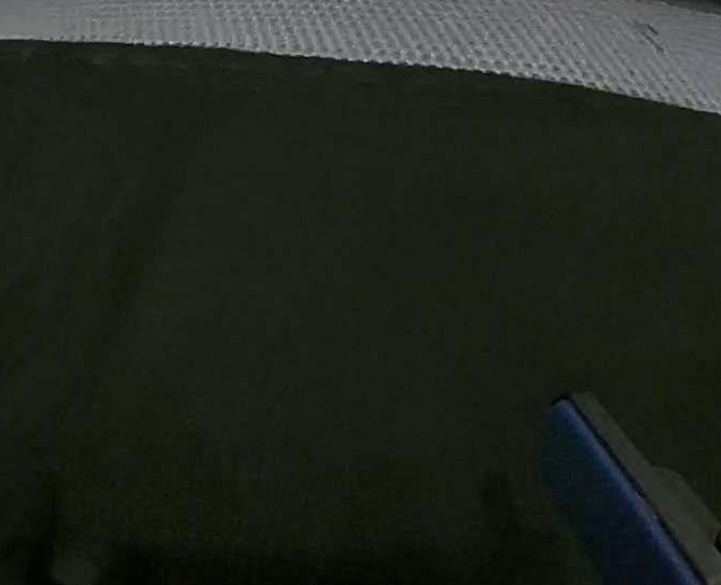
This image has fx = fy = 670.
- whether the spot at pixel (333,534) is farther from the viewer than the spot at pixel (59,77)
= No.
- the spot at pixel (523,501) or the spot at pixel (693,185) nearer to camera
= spot at pixel (523,501)
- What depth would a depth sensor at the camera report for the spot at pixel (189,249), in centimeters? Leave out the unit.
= 19.5
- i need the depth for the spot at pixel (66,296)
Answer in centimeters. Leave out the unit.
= 18.4
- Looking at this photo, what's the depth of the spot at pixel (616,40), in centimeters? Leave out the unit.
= 24.9
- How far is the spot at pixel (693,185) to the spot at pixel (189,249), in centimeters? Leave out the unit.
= 16.8
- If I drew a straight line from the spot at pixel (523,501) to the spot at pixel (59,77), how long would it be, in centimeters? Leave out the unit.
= 22.8
